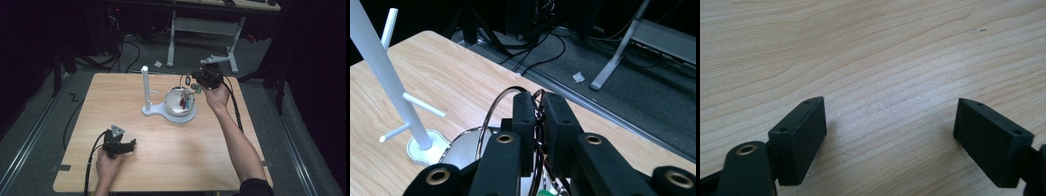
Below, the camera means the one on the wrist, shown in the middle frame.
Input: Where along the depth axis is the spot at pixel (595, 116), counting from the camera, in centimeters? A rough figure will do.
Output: 41 centimeters
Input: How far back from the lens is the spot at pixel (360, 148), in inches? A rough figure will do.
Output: 13 inches
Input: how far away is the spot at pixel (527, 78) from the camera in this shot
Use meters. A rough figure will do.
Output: 1.42 meters
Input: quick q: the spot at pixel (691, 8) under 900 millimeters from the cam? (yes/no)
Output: no
